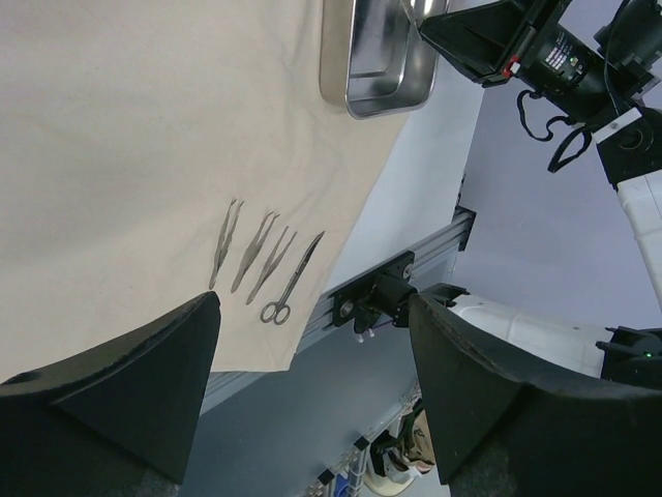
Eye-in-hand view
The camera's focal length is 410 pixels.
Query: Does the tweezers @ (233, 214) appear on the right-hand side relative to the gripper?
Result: no
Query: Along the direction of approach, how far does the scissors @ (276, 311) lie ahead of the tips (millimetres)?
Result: approx. 189 millimetres
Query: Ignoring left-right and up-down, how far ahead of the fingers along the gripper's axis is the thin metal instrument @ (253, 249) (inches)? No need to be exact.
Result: approx. 8 inches
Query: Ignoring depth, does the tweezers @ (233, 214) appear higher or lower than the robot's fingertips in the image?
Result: higher
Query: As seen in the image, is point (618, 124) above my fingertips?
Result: yes
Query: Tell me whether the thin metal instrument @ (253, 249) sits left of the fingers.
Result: yes
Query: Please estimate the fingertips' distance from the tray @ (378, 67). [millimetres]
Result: approx. 399 millimetres
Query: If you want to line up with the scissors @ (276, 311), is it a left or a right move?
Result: left
